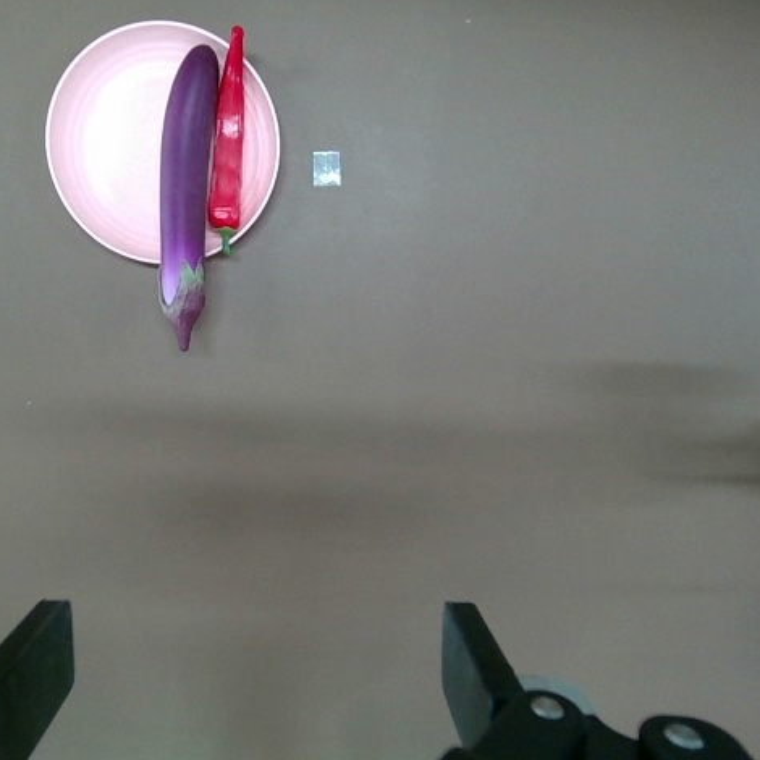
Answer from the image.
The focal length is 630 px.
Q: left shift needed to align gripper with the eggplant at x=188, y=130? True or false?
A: True
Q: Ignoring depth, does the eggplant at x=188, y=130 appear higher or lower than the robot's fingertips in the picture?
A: Higher
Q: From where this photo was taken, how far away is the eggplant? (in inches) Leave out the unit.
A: 19.5
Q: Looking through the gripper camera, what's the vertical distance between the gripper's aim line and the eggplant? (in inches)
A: up 9.1
